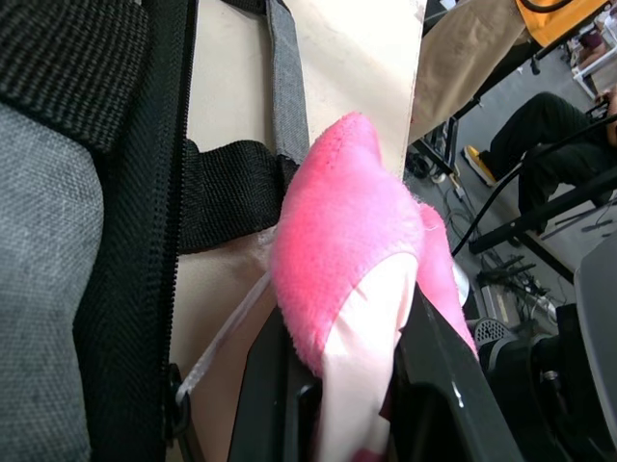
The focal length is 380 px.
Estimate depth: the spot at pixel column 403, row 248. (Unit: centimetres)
It's 6.1 centimetres away.

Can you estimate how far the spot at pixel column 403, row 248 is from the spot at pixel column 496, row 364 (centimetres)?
Somewhere around 23.7 centimetres.

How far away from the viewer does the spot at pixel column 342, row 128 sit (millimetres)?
About 78 millimetres.

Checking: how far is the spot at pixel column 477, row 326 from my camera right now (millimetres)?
About 290 millimetres from the camera.

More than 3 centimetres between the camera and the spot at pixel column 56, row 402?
Yes

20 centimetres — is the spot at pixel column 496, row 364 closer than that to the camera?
No

